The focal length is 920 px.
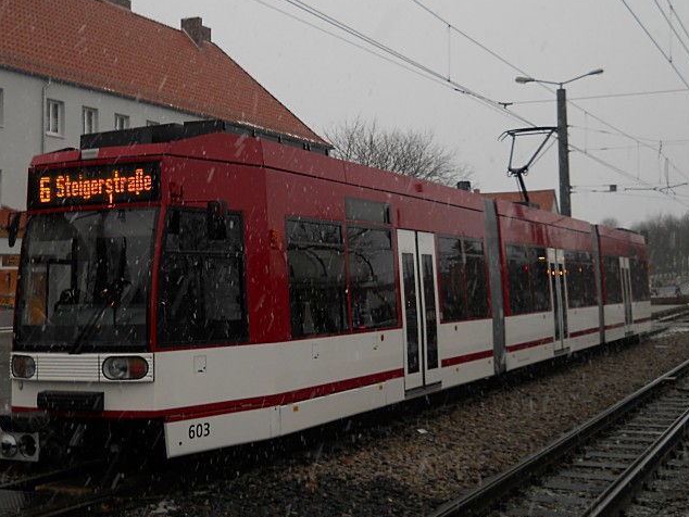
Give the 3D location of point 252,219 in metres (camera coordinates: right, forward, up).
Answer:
(-0.90, 8.98, 0.38)

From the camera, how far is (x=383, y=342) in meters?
11.3

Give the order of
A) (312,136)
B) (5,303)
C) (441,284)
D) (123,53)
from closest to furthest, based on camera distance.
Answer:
(441,284)
(5,303)
(123,53)
(312,136)

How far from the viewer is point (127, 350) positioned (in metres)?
7.97

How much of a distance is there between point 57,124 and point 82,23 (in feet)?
18.2

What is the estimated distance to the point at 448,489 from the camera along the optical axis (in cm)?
852

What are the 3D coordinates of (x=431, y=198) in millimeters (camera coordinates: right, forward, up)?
(1279, 13451, 883)

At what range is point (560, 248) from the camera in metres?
19.9

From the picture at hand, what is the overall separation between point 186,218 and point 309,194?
6.53 feet

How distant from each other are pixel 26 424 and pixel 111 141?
2971 mm

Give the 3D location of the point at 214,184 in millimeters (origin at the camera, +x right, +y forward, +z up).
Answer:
(-1232, 8690, 706)

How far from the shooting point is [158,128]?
909 centimetres

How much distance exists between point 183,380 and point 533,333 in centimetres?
1035

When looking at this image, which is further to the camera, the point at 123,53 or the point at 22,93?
the point at 123,53

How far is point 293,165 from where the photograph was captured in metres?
9.78

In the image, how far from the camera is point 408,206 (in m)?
12.6

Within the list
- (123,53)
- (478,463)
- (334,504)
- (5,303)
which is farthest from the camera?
(123,53)

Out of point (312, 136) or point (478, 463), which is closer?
point (478, 463)

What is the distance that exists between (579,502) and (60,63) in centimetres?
2391

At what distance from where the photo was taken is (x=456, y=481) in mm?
8831

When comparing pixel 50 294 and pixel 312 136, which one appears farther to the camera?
pixel 312 136

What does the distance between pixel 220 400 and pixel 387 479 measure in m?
1.82

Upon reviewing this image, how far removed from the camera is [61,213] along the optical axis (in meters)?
8.66
